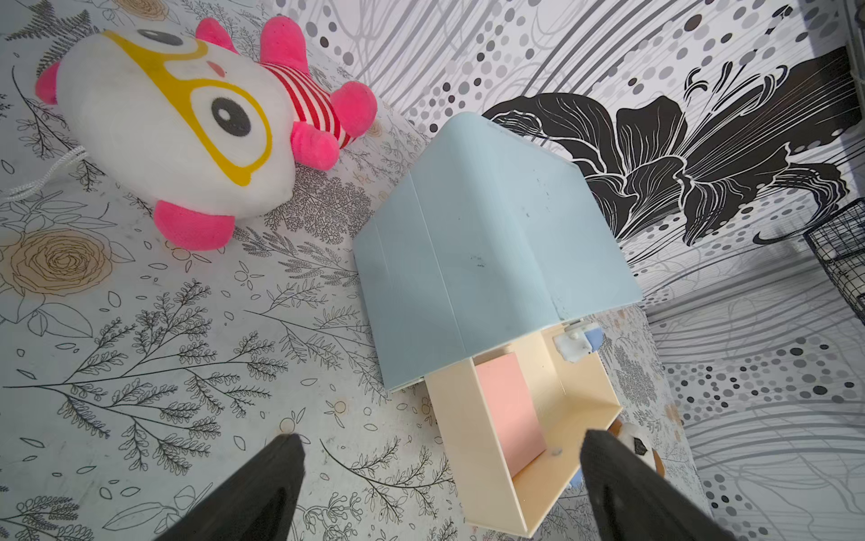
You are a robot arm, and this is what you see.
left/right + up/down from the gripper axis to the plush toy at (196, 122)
You'd move 13.7 cm left and 8.1 cm up.

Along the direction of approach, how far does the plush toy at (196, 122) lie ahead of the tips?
12.8 cm along the approach axis.

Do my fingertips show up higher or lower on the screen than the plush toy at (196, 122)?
In the image, the fingertips appear lower than the plush toy at (196, 122).

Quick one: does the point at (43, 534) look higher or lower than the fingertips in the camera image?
The point at (43, 534) is lower in the camera image.

